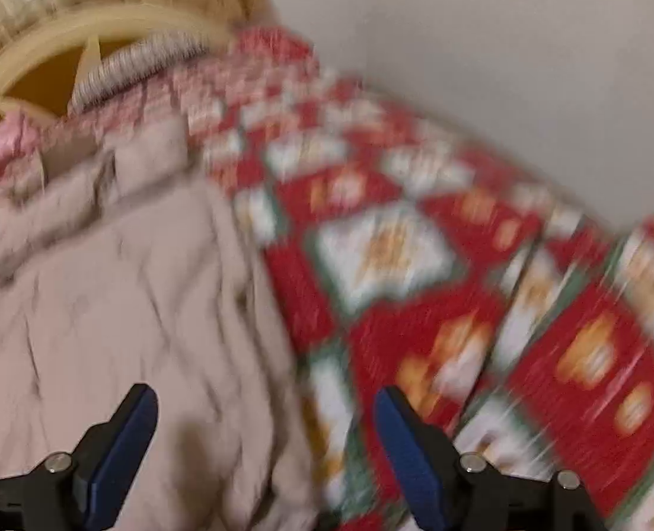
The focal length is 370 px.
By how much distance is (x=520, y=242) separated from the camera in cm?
21.0

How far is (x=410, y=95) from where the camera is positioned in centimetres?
158.0

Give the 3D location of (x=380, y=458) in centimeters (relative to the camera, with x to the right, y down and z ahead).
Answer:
(2.2, 7.0, 12.0)

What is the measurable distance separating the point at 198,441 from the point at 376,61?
193.7cm

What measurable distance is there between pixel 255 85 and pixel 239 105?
0.406 feet

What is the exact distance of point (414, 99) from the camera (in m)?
1.57

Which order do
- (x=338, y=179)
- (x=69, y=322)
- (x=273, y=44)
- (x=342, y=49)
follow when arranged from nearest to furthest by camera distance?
(x=69, y=322), (x=338, y=179), (x=273, y=44), (x=342, y=49)

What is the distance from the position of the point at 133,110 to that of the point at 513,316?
3.022ft

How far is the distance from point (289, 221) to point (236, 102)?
0.39 m

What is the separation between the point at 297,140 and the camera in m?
0.37

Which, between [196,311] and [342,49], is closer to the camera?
[196,311]

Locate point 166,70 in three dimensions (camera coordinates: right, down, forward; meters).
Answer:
(-0.564, -0.753, 1.132)

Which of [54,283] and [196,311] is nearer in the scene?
[196,311]

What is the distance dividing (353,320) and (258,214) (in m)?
0.13

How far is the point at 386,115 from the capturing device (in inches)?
16.21

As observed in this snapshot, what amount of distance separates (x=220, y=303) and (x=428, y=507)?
0.13m

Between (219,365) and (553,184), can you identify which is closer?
(219,365)

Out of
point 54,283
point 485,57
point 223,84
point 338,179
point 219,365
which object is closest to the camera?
point 219,365

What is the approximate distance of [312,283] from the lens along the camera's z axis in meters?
0.20

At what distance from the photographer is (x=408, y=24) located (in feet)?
4.16

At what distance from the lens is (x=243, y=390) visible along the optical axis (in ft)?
0.41

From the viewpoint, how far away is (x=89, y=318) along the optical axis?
17.1 centimetres

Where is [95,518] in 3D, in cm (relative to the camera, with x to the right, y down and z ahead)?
(-4.4, 5.0, 4.8)
